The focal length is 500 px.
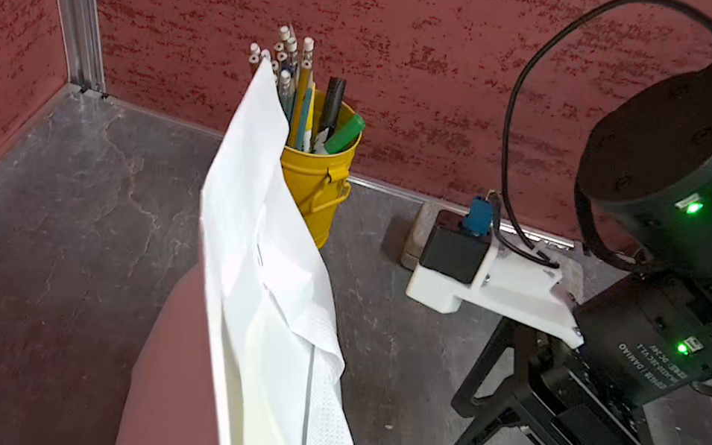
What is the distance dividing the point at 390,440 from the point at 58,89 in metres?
0.560

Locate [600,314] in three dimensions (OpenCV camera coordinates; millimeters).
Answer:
(122, 48, 292)

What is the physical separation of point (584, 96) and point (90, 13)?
56.2 centimetres

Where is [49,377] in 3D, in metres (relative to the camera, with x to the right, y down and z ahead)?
(-0.232, 0.109, 0.332)

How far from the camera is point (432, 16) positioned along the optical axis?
57.6 cm

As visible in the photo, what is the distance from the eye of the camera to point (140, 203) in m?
0.483

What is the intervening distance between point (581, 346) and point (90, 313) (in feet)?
1.140

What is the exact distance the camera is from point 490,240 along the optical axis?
0.296 meters

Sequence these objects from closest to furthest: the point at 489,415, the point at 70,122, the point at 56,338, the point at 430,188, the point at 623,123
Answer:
the point at 623,123 → the point at 489,415 → the point at 56,338 → the point at 70,122 → the point at 430,188

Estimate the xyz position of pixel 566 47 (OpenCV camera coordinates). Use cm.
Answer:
(19.4, -15.3, 58.1)

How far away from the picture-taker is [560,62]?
0.591 m

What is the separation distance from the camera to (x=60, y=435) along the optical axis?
1.008 ft

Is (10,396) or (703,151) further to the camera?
(10,396)

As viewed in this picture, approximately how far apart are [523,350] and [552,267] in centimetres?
4.6

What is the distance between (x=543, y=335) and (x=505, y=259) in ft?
0.153

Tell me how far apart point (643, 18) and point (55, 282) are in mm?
577

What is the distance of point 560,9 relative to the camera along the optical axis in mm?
562

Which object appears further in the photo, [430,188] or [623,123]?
[430,188]

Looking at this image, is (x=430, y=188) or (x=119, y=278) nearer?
(x=119, y=278)

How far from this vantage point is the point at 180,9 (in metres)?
0.595

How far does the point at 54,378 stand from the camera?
1.094 feet

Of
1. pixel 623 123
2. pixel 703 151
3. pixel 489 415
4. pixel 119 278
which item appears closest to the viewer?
pixel 703 151

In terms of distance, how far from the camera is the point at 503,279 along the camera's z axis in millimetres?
296
